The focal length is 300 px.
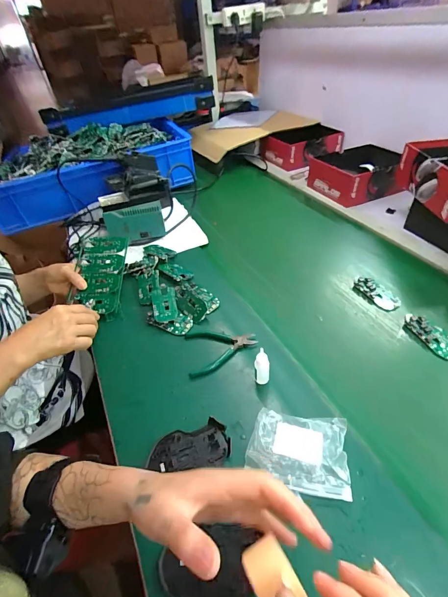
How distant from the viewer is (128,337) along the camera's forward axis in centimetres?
57.3

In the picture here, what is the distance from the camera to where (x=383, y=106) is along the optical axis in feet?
3.314

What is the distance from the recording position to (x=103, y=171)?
87.8cm

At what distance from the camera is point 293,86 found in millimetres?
1258

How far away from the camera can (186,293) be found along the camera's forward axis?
620 millimetres

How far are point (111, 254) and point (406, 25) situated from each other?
972 mm

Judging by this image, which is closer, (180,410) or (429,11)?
(180,410)

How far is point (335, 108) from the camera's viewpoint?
117.4 centimetres

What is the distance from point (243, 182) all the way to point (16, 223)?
758 millimetres

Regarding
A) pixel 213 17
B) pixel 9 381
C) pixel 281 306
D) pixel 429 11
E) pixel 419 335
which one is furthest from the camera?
pixel 213 17

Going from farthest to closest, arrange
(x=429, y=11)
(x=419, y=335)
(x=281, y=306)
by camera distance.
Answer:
(x=429, y=11)
(x=281, y=306)
(x=419, y=335)

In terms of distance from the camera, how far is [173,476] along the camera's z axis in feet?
0.871

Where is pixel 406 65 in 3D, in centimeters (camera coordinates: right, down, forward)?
(52.2, -66.8, 87.1)

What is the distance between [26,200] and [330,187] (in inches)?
35.05

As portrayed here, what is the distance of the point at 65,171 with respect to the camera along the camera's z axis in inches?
33.97

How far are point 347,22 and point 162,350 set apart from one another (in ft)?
3.800

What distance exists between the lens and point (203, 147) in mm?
1145

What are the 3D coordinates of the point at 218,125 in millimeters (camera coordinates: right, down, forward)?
(-22, -723, 1271)

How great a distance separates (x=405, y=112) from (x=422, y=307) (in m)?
0.731

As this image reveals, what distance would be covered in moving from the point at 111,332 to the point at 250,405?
312mm

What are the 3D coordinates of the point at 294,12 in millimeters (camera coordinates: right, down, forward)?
(305, -1233, 1308)

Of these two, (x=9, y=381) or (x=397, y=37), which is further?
(x=397, y=37)
